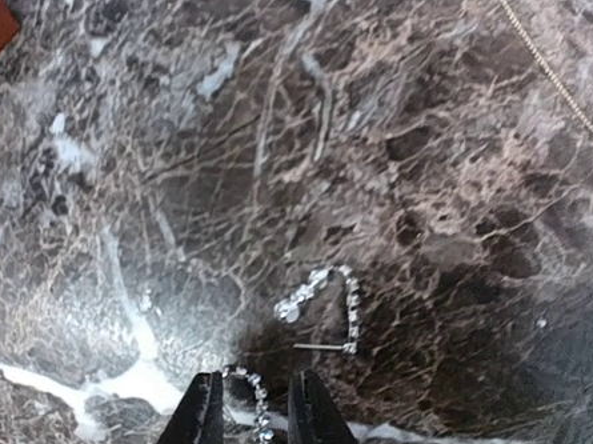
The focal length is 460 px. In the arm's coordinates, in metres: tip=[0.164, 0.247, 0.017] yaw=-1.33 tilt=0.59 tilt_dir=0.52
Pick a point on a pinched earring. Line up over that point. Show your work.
Pinched earring: pixel (288, 311)
Going straight down, the gripper lands at: (263, 377)
Gap right in the picture ≈ 0.007 m
Gap up in the picture ≈ 0.019 m
Picture right, in the arm's axes = (cos(yaw), sin(yaw)) = (cos(-1.33), sin(-1.33)) = (0.238, -0.971)
Picture up, in the arm's axes = (-sin(yaw), cos(yaw)) = (0.971, 0.238)
Move = gap right × picture right + gap up × picture up = 0.007 × (0.238, -0.971) + 0.019 × (0.971, 0.238) = (0.020, -0.002) m
Target = tip + move = (0.164, 0.247) + (0.020, -0.002) = (0.184, 0.245) m
Distance to move = √(0.020² + (-0.002)²) = 0.02010 m
Lined up before the move (within 0.02 m)? 0.02010 ≥ 0.02, so no
